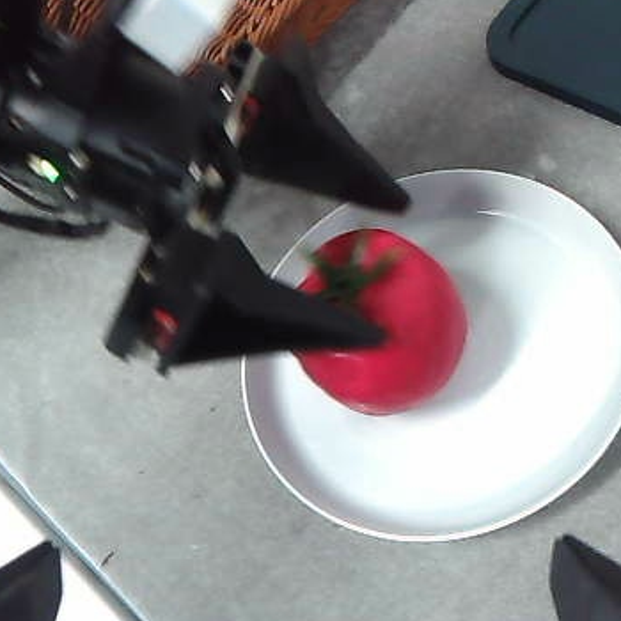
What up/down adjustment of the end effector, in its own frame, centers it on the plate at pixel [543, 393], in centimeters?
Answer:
down 6 centimeters
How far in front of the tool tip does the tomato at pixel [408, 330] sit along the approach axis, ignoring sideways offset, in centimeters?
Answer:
21 centimeters
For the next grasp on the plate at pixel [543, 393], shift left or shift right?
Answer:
right
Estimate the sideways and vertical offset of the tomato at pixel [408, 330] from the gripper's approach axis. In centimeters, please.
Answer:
right 4 centimeters / down 3 centimeters
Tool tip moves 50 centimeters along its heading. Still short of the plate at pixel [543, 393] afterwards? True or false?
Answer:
false
